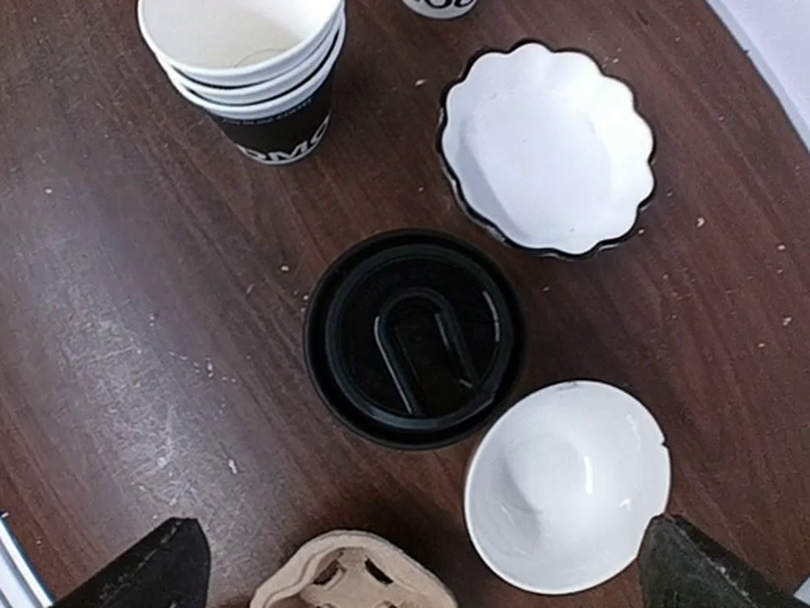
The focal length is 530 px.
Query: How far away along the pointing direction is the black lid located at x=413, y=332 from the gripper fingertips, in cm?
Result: 11.0 cm or so.
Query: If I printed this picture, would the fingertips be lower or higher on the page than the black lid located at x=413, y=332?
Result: The fingertips are lower in the picture.
